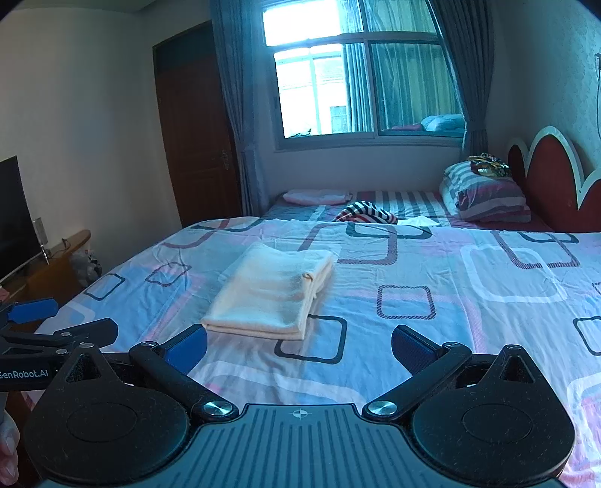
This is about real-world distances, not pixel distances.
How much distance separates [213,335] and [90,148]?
8.337ft

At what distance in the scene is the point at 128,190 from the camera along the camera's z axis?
2.322m

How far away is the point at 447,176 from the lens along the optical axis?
5.999ft

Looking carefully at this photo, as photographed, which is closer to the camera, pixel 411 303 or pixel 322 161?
pixel 411 303

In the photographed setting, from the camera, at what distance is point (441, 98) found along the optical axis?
193.1 centimetres

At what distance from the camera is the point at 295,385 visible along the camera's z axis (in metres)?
0.310

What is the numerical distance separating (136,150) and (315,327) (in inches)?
111.02

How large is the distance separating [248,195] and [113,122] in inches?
62.56

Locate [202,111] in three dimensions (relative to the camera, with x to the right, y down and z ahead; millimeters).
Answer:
(-933, -1408, 2295)

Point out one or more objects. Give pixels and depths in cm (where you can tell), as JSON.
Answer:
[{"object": "crumpled black-and-white striped garment", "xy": [366, 214], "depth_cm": 128.7}, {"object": "television screen", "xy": [11, 210]}, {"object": "striped sheet", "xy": [409, 198], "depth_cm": 197.9}]

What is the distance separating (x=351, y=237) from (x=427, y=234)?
22.3 centimetres

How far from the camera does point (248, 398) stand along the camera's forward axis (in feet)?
0.976

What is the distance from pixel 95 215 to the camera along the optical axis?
201.9 centimetres

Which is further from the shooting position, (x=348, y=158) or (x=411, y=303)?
(x=348, y=158)

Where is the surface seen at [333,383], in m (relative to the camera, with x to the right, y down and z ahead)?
(0.039, 0.146, 0.305)

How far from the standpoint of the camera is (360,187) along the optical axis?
2271 mm

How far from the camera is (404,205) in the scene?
1.810 metres

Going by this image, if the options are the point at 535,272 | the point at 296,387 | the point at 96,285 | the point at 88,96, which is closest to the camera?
the point at 296,387
